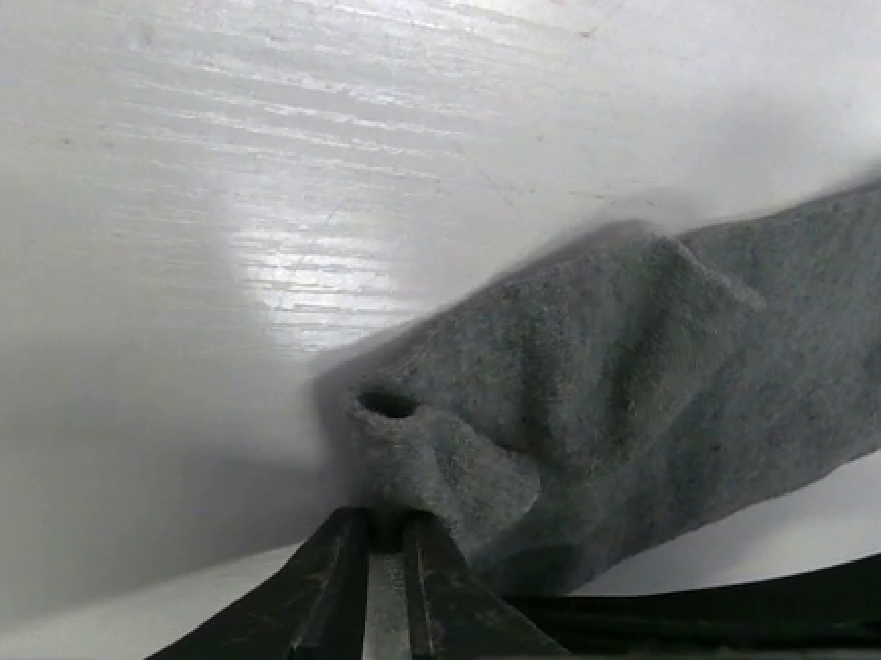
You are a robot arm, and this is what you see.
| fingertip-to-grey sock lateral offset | right: 5.3cm |
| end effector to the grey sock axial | 2.7cm |
